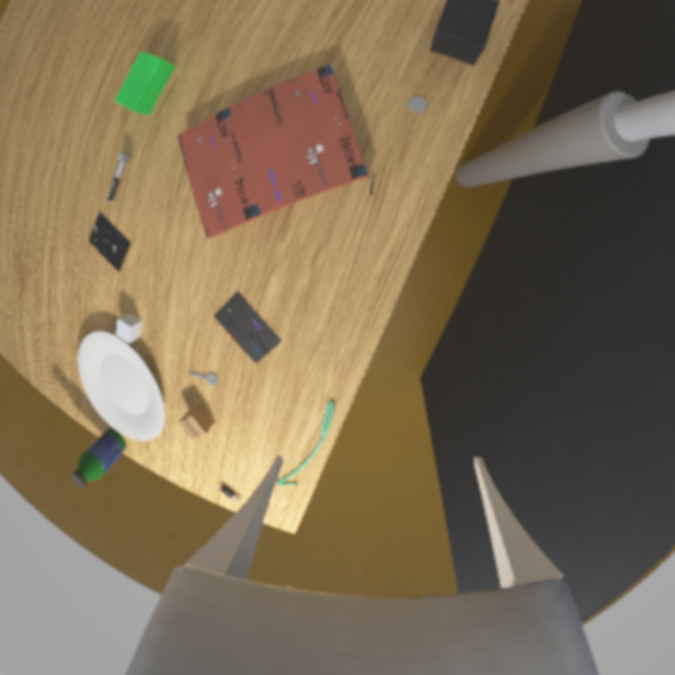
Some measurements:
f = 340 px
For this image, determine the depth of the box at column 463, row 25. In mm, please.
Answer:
~222mm.
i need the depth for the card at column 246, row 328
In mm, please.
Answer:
~436mm.
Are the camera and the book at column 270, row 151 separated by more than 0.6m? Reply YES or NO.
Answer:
NO.
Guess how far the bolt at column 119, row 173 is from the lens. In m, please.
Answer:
~0.372m.
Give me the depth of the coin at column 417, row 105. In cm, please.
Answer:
~30.7cm.
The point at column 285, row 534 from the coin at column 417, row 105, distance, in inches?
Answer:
~92.2in.
